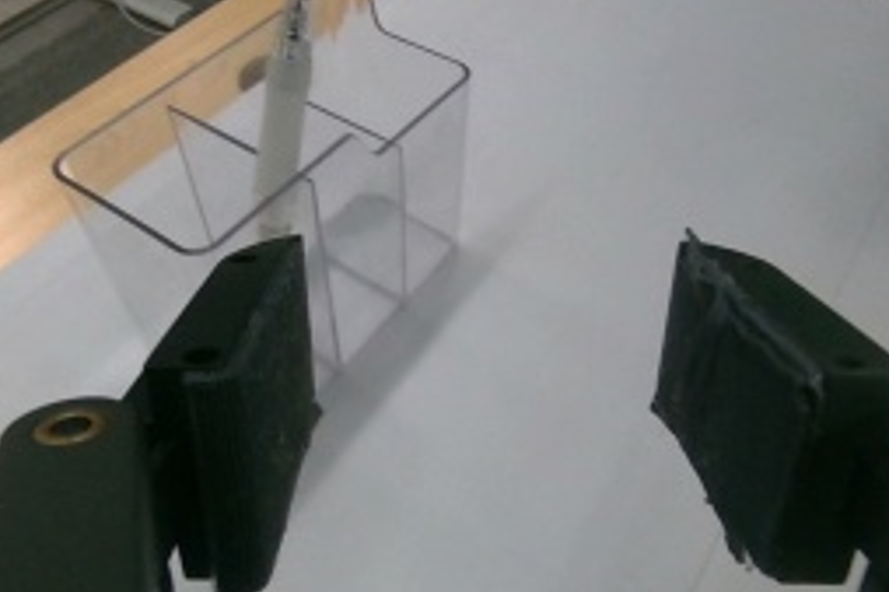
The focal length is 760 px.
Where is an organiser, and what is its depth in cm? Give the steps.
Pixel: (155, 173)
Opposite edges: (131, 307), (466, 90)
Apparent size = √((466 - 131)² + (307 - 90)²) = 399 px
Physical size ≈ 13.0 cm
Distance = focal length × physical size / apparent size = 760 × 13.0 / 399 = 24.8 cm
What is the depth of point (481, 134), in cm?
37.5
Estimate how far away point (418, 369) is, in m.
0.29
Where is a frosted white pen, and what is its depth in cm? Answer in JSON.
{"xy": [292, 61], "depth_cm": 18.7}
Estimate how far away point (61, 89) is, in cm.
142.4
